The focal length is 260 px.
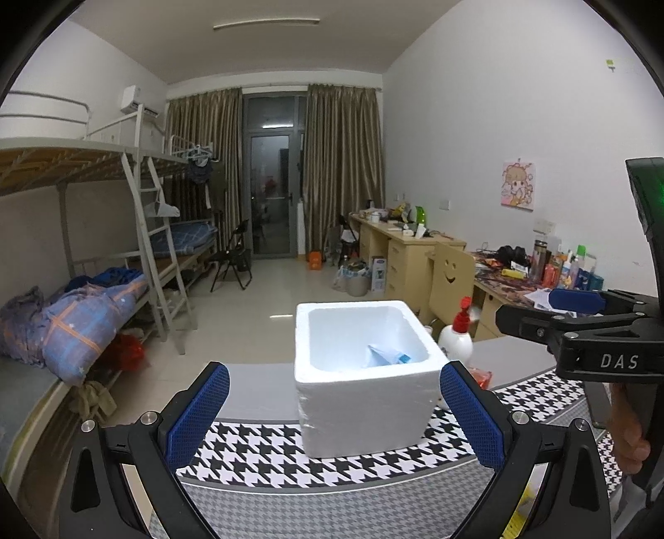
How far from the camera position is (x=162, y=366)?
142.8cm

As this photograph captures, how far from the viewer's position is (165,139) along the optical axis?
8.963 ft

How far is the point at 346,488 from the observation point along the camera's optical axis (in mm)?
253

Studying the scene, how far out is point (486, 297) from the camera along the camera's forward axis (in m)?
0.98

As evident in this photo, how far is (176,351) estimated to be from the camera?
1616 millimetres

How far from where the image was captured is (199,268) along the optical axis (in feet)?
9.43

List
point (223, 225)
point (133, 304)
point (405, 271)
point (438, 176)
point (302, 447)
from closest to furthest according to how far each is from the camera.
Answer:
point (302, 447) → point (133, 304) → point (405, 271) → point (438, 176) → point (223, 225)

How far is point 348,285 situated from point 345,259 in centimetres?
54.5

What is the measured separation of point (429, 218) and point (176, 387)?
2622 mm

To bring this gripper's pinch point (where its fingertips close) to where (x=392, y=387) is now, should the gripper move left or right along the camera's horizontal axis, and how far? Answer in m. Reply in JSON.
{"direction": "right", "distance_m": 0.062}

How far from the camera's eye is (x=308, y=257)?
3.71 meters

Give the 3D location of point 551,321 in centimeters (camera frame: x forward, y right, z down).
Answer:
(9.3, 11.0, 1.7)

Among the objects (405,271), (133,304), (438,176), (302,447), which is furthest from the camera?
(438,176)

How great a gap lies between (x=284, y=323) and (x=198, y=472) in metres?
1.88

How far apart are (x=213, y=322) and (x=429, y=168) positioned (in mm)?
2548

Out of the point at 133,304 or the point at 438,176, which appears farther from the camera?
the point at 438,176

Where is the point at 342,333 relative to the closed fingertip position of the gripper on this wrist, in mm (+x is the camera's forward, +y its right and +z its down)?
(271, 14, 37)

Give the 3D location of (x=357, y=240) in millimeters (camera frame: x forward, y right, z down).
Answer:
(3108, 285, -592)

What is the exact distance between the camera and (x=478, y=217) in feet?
5.45

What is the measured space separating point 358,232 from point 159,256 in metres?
2.46

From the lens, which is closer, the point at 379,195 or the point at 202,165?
the point at 202,165

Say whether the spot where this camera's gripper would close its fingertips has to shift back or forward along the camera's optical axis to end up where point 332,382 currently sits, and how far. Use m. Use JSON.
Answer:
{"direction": "forward", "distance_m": 0.108}

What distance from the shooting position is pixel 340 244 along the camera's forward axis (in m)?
3.35

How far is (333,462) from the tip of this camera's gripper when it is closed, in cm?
26.2

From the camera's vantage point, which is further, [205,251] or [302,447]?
[205,251]

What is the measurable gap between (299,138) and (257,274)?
2105mm

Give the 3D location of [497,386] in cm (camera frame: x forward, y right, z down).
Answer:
(41.0, 33.0, 19.6)
